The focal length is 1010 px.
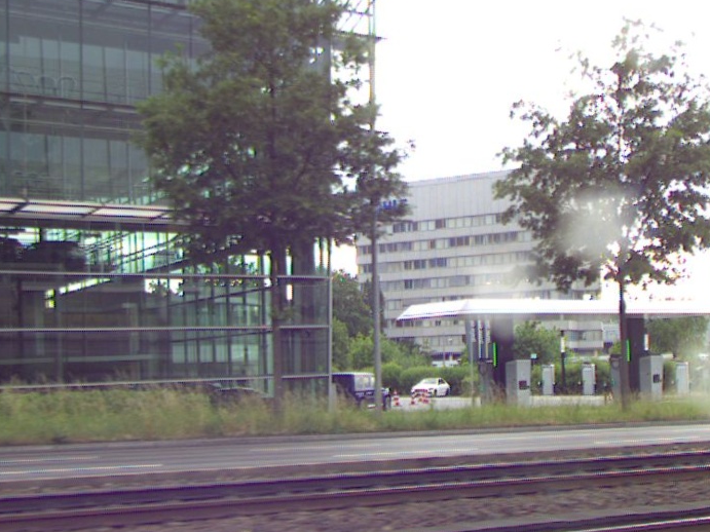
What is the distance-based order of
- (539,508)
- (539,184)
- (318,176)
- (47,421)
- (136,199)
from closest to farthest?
(539,508)
(47,421)
(318,176)
(539,184)
(136,199)

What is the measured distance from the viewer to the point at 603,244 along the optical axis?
29.5m

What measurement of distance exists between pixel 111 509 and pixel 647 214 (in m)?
23.3

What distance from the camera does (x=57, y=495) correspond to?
32.5 feet

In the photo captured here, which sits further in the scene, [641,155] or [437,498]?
[641,155]

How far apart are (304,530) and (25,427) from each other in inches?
531

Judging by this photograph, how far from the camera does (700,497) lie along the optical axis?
426 inches

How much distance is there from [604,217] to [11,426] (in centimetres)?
1803

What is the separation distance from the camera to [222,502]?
9192 mm

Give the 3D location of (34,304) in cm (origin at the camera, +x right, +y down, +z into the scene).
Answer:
(-1894, 216, 5894)

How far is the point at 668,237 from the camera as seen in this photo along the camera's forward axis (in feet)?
101

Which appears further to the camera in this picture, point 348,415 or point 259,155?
point 348,415

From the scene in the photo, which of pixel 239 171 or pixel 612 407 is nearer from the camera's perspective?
pixel 239 171

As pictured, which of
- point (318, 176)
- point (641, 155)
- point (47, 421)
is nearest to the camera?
point (47, 421)

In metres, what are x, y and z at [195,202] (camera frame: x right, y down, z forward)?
(-3.80, -1.43, 24.06)

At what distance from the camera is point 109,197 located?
33.4m

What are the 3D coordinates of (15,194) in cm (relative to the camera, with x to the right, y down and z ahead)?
(-1077, -216, 3198)

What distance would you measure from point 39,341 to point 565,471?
2029 inches

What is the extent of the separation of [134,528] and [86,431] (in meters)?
13.6

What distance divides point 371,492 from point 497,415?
1767cm

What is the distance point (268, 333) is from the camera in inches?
976

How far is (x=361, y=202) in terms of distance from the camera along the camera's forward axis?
25.3m

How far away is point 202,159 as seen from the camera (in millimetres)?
24051
